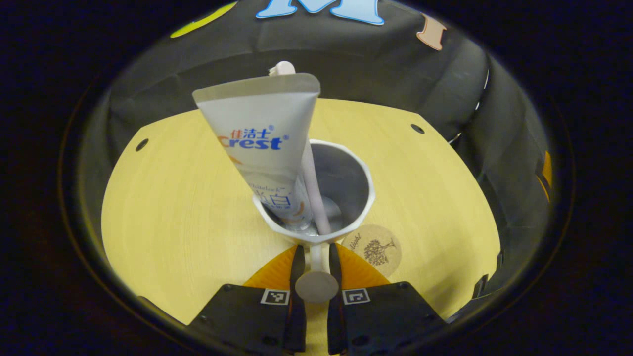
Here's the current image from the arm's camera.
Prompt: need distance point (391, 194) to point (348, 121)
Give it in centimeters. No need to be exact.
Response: 25 cm

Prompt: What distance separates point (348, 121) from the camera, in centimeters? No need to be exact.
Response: 40 cm

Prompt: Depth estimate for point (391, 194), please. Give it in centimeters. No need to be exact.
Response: 27 cm

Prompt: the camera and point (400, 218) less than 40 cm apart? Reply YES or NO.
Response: YES

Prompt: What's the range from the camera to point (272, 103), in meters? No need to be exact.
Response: 0.04 m

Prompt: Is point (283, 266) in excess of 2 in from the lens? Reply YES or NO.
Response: YES

